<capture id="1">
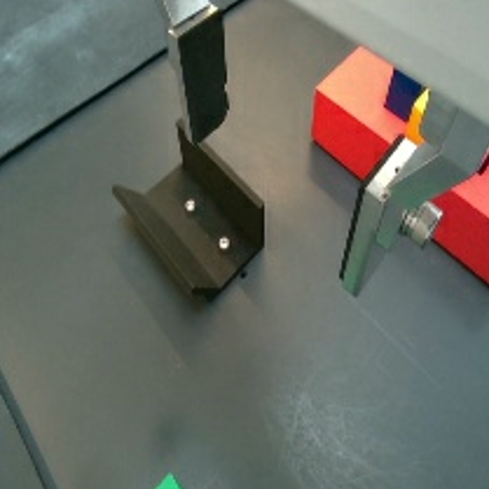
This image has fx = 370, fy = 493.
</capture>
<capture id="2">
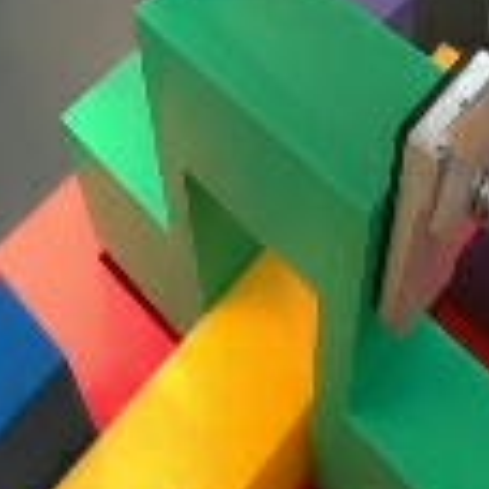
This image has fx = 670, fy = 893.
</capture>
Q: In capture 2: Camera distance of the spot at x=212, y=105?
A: 14 cm
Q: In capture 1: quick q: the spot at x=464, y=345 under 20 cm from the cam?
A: nope
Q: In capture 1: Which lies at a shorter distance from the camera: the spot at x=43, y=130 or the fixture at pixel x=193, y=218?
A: the fixture at pixel x=193, y=218
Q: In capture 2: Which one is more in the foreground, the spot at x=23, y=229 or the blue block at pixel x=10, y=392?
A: the blue block at pixel x=10, y=392
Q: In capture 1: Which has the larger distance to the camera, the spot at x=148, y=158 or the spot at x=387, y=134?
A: the spot at x=148, y=158
